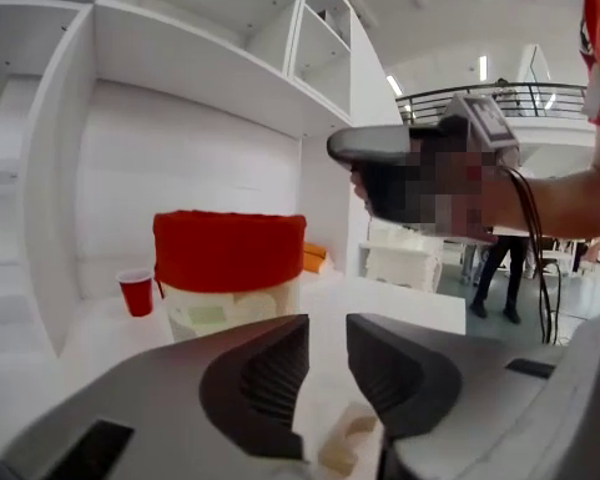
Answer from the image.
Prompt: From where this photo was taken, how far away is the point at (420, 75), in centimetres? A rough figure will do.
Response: 251

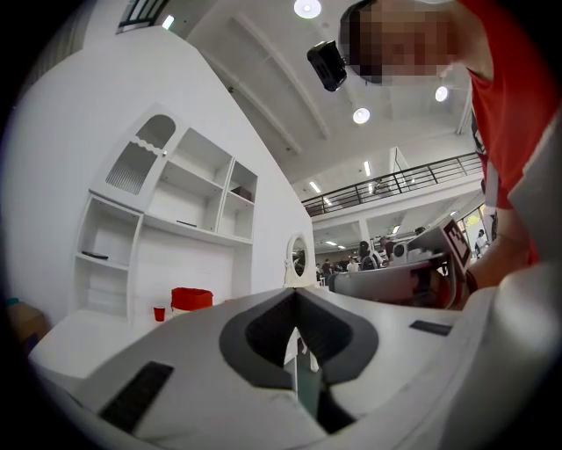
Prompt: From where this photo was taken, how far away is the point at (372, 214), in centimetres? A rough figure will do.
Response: 320

